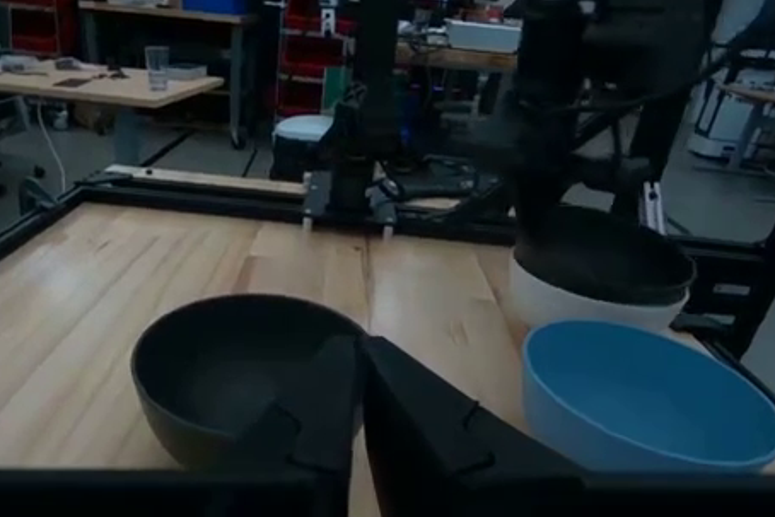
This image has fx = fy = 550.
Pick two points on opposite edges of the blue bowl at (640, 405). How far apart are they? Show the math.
Physical size ≈ 15.2 cm
Edges: (524, 396), (765, 396)
Size in the image = 765 − 524 = 241 px
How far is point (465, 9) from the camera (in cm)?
308.5
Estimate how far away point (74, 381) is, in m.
0.42
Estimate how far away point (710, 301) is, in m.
0.74
